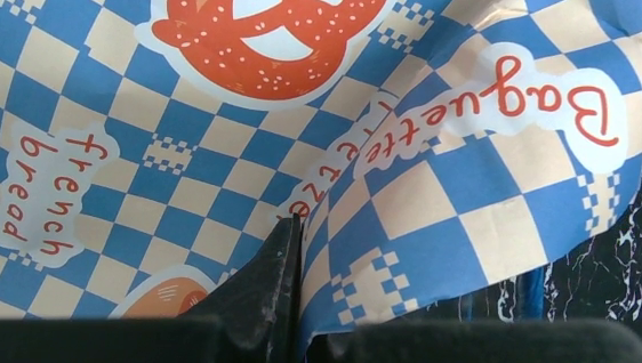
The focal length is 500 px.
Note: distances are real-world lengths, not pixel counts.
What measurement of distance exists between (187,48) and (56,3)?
0.129 ft

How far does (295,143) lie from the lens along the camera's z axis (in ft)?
0.491

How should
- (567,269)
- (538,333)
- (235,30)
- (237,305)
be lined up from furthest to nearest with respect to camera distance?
(567,269)
(235,30)
(237,305)
(538,333)

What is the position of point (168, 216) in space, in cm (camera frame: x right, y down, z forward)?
(-5.0, 1.1, 16.1)

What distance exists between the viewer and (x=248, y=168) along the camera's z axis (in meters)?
0.155

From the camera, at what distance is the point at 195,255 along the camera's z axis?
16.5 cm

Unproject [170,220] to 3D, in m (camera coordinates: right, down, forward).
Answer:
(-0.049, 0.013, 0.161)

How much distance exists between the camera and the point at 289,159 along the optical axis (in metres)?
0.152

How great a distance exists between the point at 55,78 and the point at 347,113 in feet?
0.287

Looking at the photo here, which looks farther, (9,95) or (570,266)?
(570,266)

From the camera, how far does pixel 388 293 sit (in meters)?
0.084

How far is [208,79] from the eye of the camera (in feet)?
0.473

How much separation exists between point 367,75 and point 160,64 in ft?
0.198

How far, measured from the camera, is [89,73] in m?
0.143

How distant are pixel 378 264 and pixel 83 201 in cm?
11.1

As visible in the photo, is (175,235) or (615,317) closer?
(175,235)

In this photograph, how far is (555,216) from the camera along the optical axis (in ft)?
0.281

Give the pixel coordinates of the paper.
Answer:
(334, 235)
